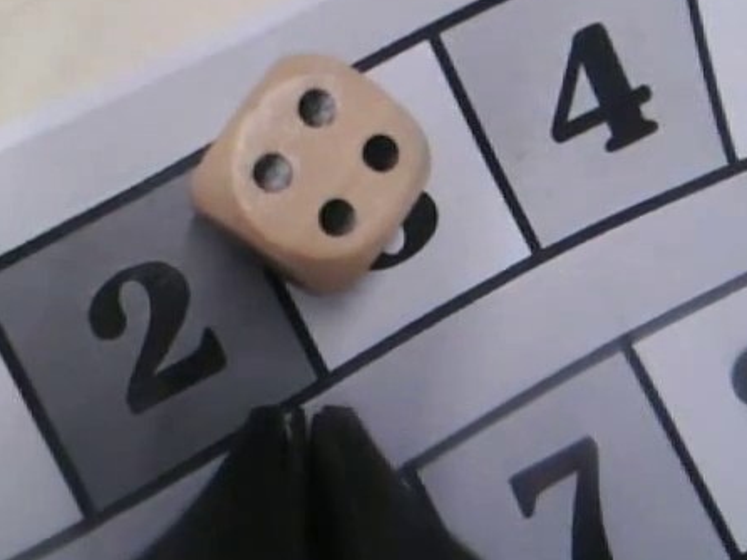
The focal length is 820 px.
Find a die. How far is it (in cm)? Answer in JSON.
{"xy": [312, 176], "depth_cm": 11.6}
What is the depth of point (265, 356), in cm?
14.3
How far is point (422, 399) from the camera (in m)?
0.146
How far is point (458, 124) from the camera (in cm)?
14.8
